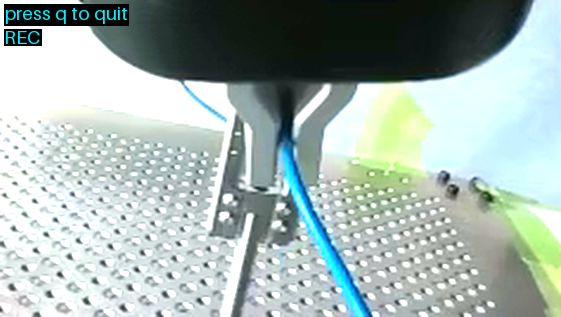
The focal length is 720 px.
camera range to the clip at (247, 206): 0.256m.
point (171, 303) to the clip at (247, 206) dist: 0.160m.
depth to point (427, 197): 0.625m.
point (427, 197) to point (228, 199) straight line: 0.400m.
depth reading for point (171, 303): 0.395m.
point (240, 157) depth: 0.248m.
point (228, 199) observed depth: 0.252m.
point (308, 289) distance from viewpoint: 0.441m.
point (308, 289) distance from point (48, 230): 0.165m.
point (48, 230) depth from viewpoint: 0.438m.
